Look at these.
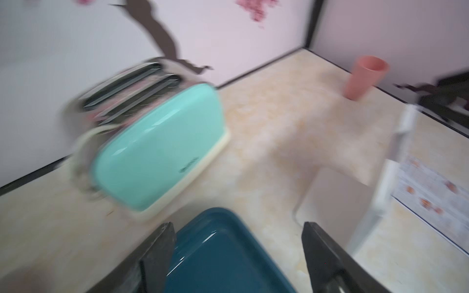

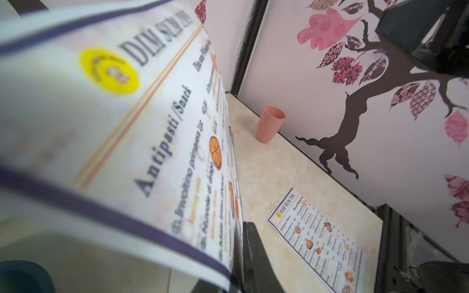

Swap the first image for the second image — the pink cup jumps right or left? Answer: Left
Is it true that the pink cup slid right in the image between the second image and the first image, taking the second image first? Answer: Yes
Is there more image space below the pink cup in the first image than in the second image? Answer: Yes
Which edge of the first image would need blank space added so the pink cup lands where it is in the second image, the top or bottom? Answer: Top
